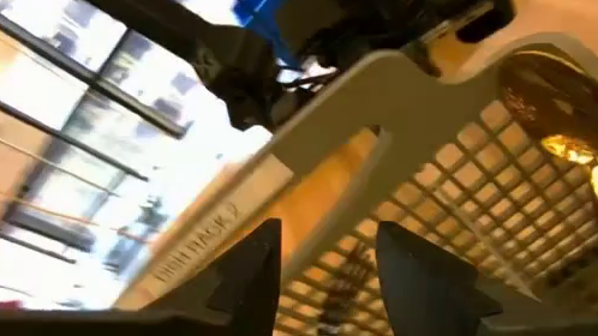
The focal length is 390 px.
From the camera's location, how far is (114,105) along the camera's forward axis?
304.4 cm

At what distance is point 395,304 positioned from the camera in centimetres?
8.9

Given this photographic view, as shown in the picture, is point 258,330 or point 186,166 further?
point 186,166

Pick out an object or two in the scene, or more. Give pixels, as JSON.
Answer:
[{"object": "gold spoon bowl", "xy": [562, 144]}]

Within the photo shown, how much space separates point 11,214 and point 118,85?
1.477 metres

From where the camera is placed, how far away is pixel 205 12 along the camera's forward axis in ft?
9.538

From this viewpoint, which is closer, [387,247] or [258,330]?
[258,330]

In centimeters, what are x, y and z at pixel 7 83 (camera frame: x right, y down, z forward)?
(-207.1, -60.2, 271.9)

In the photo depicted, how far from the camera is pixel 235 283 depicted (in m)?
0.067

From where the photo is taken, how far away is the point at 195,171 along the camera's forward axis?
9.293 feet

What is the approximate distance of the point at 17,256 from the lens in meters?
3.379

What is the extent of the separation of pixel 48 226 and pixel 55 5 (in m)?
1.871

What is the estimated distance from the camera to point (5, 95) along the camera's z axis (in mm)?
2745

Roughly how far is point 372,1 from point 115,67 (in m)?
3.125

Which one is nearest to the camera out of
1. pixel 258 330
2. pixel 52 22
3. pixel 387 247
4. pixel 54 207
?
pixel 258 330

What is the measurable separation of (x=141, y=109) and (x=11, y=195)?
1243 mm

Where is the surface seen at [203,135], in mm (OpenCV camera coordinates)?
(-754, -260, 3064)

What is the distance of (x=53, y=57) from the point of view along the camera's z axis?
9.061ft
